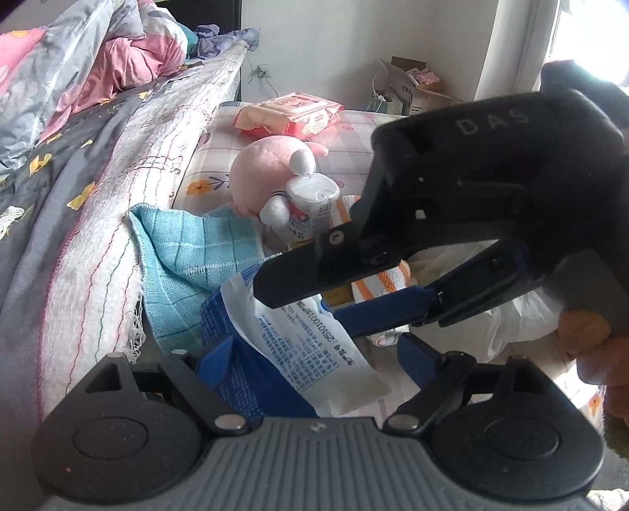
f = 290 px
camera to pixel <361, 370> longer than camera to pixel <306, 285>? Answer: Yes.
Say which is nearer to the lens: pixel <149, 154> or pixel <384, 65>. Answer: pixel <149, 154>
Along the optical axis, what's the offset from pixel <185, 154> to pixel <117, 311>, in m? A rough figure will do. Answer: -0.15
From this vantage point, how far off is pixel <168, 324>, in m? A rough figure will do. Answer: 0.20
